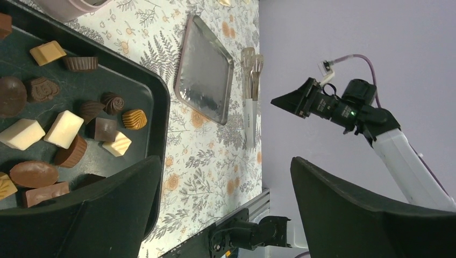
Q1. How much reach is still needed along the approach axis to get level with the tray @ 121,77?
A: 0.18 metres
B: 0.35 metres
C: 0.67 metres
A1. A

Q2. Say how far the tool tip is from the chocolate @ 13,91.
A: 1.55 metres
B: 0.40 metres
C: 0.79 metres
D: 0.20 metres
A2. D

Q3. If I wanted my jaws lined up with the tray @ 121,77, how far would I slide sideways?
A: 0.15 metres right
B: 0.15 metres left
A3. B

